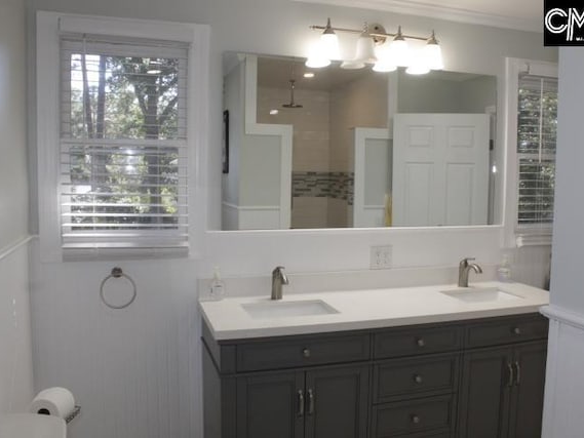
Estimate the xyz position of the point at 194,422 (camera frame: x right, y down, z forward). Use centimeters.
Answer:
(-50, 105, 271)

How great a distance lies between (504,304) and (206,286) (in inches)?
59.7

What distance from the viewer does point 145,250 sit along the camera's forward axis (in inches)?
101

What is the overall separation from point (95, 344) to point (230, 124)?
4.13ft

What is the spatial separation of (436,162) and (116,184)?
1.79 meters

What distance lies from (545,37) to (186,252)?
5.97ft

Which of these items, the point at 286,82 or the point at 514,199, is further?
the point at 514,199

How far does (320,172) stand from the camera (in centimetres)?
279

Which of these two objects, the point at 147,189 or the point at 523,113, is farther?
the point at 523,113

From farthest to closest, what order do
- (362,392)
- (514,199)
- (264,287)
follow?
(514,199) → (264,287) → (362,392)

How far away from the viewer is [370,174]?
9.63ft

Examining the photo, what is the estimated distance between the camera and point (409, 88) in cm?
299

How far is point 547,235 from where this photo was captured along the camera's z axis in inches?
132

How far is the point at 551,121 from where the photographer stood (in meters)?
3.30

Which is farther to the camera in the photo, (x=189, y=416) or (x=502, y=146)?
(x=502, y=146)

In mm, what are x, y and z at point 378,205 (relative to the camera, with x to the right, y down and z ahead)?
(488, -76, 2955)

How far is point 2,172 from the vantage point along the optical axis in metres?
1.91

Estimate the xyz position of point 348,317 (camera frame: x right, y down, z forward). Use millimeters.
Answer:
(253, 440, 2339)

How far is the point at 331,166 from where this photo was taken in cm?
282

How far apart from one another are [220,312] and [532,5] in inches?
93.6

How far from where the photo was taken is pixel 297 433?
7.38 feet

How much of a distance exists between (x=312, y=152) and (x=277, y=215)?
0.39 m

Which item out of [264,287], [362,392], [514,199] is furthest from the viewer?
[514,199]
